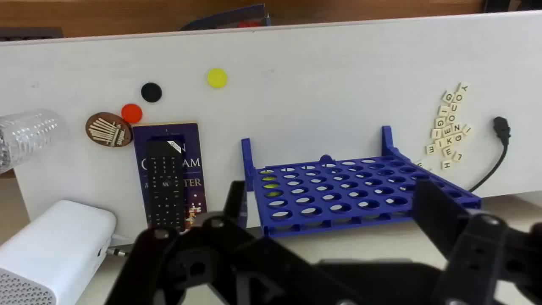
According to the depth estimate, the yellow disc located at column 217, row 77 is 52.3 cm from the camera.
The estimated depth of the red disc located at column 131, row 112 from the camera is 51.7 cm.
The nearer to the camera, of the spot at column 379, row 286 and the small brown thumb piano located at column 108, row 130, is the spot at column 379, row 286.
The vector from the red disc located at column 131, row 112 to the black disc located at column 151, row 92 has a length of 4.8 cm.
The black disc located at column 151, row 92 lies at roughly 51.2 cm from the camera.
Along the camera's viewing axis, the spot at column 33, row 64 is 48.0 cm out.
